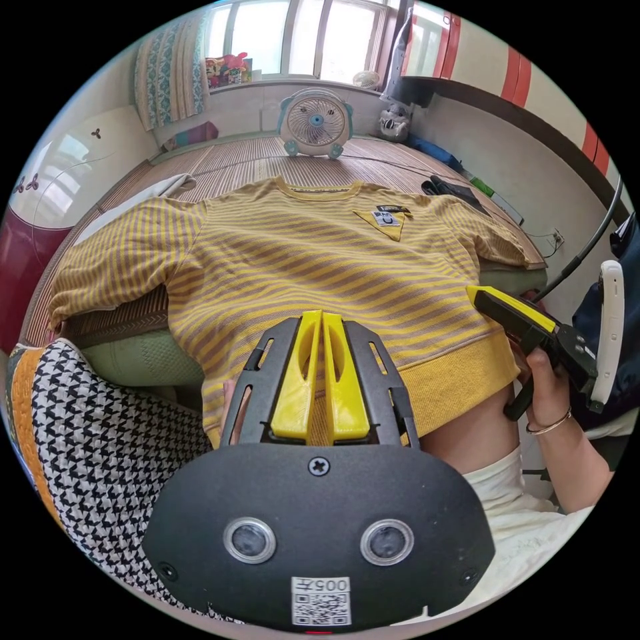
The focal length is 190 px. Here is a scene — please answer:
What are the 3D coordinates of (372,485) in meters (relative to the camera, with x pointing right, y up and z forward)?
(0.014, -0.047, 0.041)

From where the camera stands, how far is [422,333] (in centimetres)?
23.0

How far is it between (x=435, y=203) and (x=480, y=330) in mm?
469

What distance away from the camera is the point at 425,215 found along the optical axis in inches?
17.24

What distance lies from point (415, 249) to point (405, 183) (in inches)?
16.71

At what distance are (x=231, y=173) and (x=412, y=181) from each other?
70.1 cm

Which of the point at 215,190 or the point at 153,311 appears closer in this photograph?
the point at 153,311

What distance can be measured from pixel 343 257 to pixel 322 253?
0.035 m

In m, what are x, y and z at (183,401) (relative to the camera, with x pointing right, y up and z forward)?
(-0.444, -0.245, 0.470)

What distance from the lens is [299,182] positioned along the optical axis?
18.42 inches

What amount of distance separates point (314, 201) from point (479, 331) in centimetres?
45.0

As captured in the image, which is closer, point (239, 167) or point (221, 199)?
point (221, 199)

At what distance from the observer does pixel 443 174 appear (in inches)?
30.96

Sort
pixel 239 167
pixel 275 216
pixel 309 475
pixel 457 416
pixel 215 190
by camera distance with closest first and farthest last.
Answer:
1. pixel 309 475
2. pixel 457 416
3. pixel 275 216
4. pixel 215 190
5. pixel 239 167

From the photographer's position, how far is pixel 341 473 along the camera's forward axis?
4.5 cm

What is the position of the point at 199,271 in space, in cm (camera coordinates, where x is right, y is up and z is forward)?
(-20.6, 8.8, 26.7)

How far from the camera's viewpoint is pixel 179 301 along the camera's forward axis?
258mm

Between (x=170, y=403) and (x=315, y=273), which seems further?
(x=170, y=403)

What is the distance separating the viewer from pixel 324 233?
0.344 meters

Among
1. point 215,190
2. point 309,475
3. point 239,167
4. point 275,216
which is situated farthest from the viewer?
point 239,167

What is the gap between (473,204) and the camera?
19.88 inches

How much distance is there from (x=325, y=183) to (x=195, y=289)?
1.571 feet

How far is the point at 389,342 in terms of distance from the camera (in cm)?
22.3
